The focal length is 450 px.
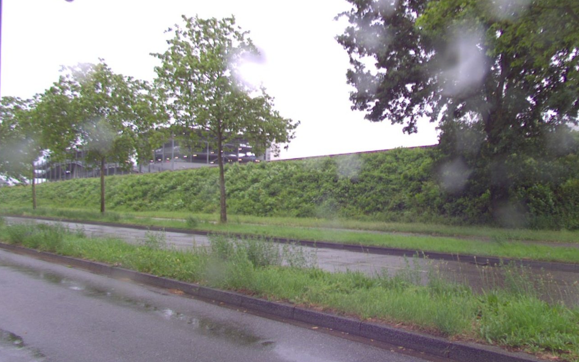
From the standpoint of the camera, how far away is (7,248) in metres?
13.9

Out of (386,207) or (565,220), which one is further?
(386,207)

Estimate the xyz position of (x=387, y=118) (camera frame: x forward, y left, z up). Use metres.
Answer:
(25.69, -5.68, 3.52)

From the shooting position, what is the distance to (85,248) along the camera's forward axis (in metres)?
10.8

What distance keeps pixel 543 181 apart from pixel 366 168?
1518 cm

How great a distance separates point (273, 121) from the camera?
79.5 feet

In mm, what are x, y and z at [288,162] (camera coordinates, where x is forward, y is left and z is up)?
(50217, 6, 2034)

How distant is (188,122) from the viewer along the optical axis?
25.1 meters

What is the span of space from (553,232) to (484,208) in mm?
5278

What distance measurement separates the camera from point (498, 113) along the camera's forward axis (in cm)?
2328

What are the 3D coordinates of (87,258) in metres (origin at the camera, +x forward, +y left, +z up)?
(10.09, 4.26, -1.61)

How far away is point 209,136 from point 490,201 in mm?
16757

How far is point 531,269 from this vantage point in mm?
10591

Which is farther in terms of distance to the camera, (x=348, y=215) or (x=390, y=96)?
(x=348, y=215)

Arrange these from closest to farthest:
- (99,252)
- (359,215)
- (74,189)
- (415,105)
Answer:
(99,252), (415,105), (359,215), (74,189)

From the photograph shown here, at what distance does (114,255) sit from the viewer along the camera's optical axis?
9723 millimetres

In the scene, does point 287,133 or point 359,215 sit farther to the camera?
point 359,215

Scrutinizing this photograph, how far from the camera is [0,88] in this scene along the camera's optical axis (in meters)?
19.2

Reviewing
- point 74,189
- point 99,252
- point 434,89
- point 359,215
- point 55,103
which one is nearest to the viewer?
point 99,252

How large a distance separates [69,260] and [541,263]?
35.9 feet

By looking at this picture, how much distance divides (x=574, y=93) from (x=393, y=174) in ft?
60.9

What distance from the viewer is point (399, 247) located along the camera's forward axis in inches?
541

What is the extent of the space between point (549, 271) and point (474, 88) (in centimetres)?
1175
